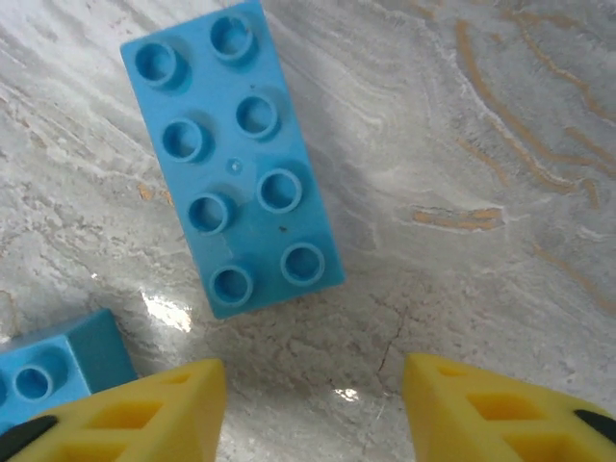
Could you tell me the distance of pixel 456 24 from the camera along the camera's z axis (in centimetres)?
9.5

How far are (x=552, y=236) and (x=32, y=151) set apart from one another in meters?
0.143

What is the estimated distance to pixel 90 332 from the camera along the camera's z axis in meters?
0.095

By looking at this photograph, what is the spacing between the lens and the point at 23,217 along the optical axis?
0.337ft

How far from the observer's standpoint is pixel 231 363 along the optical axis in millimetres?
107

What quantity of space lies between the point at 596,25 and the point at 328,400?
0.400ft

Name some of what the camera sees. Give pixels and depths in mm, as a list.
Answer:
- light blue studded plastic brick (236, 159): 84 mm

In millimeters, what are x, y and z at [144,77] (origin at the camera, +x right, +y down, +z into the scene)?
(-36, -33, 81)

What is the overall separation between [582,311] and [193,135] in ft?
0.370

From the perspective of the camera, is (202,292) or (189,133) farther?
(202,292)

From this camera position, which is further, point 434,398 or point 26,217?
point 26,217

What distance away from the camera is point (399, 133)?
0.098 m

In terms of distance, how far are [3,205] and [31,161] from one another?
15mm

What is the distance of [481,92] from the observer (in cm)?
9.7

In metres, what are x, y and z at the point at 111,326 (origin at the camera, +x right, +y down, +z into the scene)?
(-0.055, 0.026, 0.103)

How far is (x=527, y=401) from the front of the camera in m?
0.067

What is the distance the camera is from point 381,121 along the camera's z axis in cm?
9.8
